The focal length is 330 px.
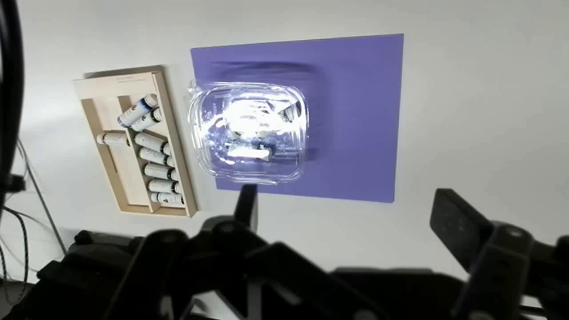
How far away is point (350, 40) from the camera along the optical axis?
0.458 meters

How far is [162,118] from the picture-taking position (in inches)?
22.81

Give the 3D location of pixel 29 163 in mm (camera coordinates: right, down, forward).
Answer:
(-604, 4, 766)

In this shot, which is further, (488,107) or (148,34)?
(148,34)

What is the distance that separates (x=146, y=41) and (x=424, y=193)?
52.4 cm

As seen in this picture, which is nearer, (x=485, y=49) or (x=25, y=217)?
(x=485, y=49)

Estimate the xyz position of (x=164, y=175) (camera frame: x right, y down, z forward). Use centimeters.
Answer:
(-23.6, 2.6, 63.0)

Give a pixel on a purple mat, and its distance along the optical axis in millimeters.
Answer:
[355,120], 503 millimeters

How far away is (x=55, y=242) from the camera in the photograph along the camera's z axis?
0.864 metres

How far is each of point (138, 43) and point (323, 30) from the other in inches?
12.56

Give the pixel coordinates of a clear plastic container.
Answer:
(251, 178)

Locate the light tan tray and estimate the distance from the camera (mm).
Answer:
(113, 86), 576 mm

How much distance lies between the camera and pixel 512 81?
42.5 centimetres

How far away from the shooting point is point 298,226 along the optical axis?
0.618 meters

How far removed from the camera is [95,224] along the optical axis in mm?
790

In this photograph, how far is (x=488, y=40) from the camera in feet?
1.360

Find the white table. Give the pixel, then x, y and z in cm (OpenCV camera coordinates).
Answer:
[471,110], at (25.7, -7.1, 45.3)

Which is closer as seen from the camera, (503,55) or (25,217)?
(503,55)

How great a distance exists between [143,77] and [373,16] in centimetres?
37.9

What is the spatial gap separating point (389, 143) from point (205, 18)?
1.134ft

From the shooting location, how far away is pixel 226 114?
1.818 feet
